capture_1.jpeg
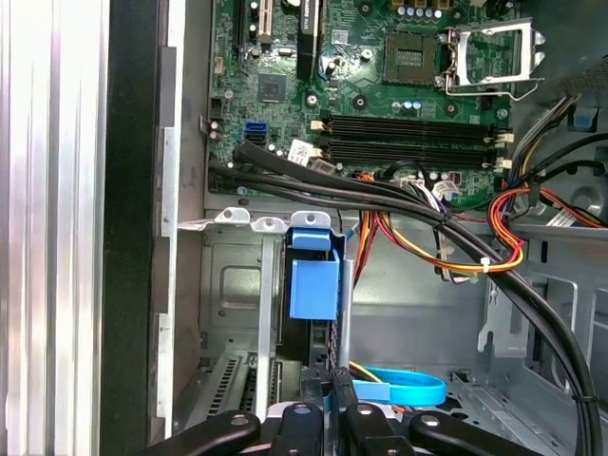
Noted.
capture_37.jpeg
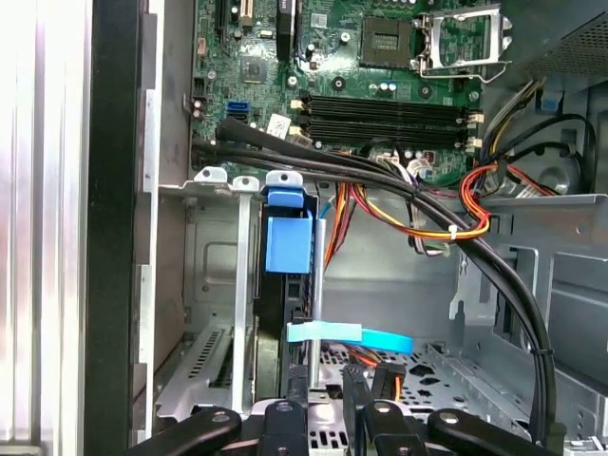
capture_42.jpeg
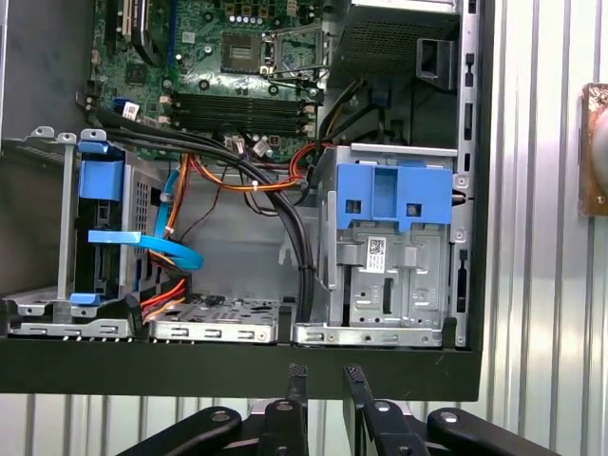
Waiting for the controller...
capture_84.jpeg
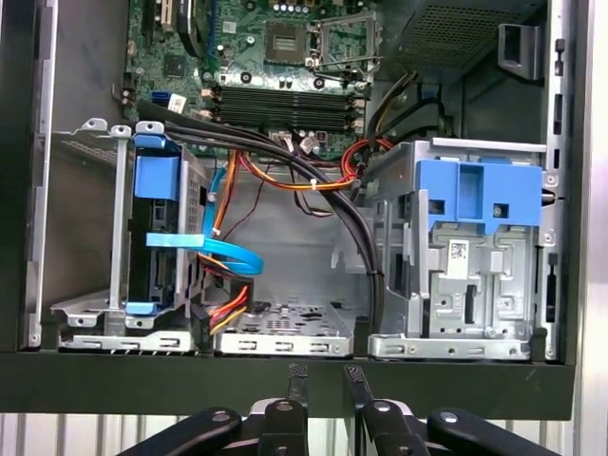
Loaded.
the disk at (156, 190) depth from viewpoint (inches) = 9.3
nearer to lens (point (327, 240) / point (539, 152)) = point (539, 152)
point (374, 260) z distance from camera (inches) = 10.5
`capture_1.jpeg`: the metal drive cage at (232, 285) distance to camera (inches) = 12.6
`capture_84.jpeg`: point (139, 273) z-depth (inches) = 9.3
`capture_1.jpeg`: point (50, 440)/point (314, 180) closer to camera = point (314, 180)
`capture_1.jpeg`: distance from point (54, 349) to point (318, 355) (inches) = 10.6
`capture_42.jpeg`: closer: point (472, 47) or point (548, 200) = point (472, 47)
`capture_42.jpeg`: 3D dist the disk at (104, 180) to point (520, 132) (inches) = 17.6
